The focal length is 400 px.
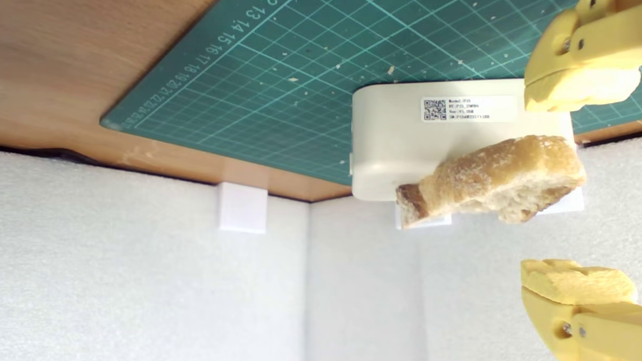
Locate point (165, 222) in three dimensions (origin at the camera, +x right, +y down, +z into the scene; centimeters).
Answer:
(-19.7, 5.3, 49.6)

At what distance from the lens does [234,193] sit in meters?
0.56

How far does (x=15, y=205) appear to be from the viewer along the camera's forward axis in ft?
1.32

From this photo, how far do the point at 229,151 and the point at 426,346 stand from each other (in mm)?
320

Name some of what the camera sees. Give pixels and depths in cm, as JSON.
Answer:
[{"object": "white block", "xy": [396, 148], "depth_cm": 25.7}, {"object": "bread", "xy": [492, 179], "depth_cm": 21.0}]

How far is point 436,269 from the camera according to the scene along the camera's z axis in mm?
476

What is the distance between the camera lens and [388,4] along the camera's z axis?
0.20 meters

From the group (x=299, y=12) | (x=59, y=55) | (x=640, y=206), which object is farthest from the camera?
(x=640, y=206)

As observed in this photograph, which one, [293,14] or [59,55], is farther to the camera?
[59,55]

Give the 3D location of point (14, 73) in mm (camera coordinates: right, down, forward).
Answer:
(-216, -76, 274)

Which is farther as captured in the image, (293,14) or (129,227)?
(129,227)

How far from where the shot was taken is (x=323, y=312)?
0.59 m

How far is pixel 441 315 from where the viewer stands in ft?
1.51

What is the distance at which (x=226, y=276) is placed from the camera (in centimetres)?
53.5

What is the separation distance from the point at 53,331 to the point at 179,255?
0.15 m

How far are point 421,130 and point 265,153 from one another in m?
0.20

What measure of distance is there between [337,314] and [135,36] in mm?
457

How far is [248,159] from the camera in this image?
0.44m
